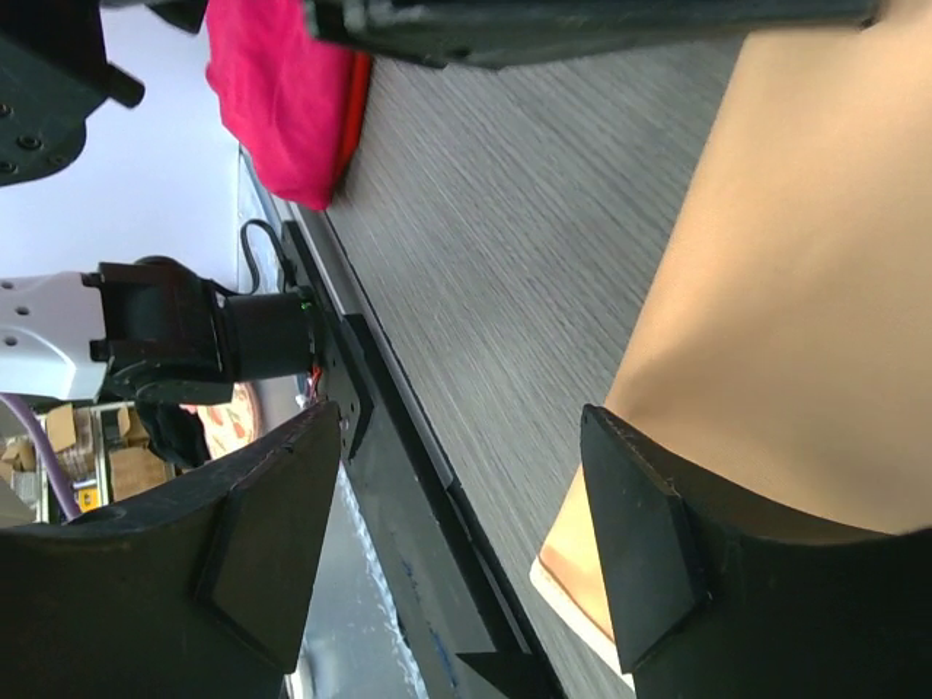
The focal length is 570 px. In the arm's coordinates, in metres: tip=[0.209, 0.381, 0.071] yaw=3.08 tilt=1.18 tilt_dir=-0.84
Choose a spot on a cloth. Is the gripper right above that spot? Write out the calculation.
Cloth: pixel (293, 91)
Spot straight below the gripper: (610, 393)
Error right in the image ≈ -0.227 m
Error up in the image ≈ 0.133 m
Image right, in the arm's axes = (cos(yaw), sin(yaw)) = (cos(3.08), sin(3.08)) = (-0.998, 0.062)
Image up, in the arm's axes = (-sin(yaw), cos(yaw)) = (-0.062, -0.998)
Move = error right · image right + error up · image up = -0.227 · (-0.998, 0.062) + 0.133 · (-0.062, -0.998) = (0.218, -0.147) m
Target = tip + move = (0.209, 0.381) + (0.218, -0.147) = (0.427, 0.234) m
Length of the move = √(0.218² + (-0.147)²) = 0.263 m
Lined up (within 0.02 m)? 0.263 ≥ 0.02, so no
